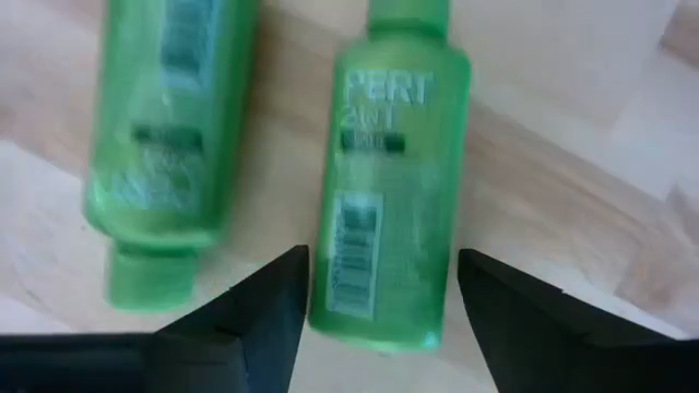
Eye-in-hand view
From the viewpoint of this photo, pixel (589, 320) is 63 mm away.
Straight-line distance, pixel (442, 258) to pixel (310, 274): 41 mm.
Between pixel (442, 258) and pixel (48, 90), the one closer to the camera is pixel (442, 258).
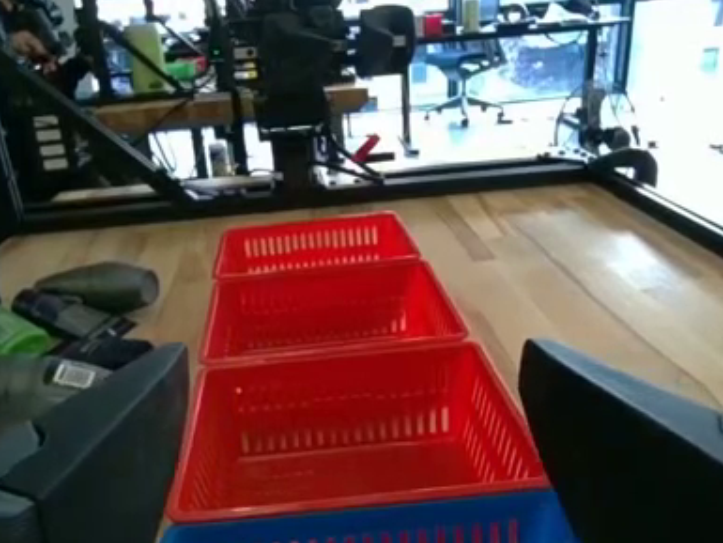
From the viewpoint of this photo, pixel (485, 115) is 3569 mm away.
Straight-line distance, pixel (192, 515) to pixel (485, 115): 3566 mm.
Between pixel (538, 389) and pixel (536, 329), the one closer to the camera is pixel (538, 389).
